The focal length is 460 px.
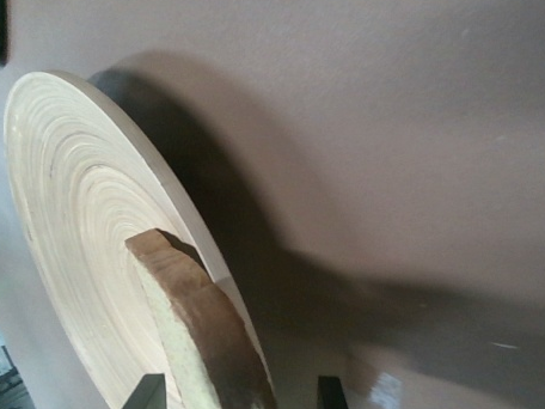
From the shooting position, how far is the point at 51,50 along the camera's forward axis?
1.089 feet

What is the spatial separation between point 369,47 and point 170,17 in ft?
0.368

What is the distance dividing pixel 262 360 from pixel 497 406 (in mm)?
85

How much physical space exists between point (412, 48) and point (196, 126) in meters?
0.124

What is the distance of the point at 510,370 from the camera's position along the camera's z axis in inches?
5.93

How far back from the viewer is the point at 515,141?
0.128m

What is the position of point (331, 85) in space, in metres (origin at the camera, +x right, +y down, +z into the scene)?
(0.021, -0.042, 0.166)

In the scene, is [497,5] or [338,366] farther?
[338,366]

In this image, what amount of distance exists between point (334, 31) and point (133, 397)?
5.26 inches

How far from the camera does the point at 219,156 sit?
0.229m

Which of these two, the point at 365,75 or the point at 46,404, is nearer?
the point at 365,75

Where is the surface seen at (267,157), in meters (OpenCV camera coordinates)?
(-0.002, -0.020, 0.204)

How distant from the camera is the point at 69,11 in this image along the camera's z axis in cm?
29.2

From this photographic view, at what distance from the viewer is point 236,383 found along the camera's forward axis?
0.155m

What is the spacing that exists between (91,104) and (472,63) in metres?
0.163

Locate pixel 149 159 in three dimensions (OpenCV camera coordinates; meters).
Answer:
(-0.050, -0.018, 0.190)

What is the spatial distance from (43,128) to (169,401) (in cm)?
21.6

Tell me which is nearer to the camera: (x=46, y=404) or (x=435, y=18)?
(x=435, y=18)

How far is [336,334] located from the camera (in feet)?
0.691

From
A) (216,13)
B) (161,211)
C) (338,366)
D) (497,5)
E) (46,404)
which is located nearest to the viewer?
(497,5)

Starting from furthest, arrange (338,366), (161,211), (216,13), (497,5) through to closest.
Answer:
(161,211) > (338,366) > (216,13) > (497,5)

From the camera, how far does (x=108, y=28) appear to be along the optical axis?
0.265 metres

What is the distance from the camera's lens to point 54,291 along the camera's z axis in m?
0.404
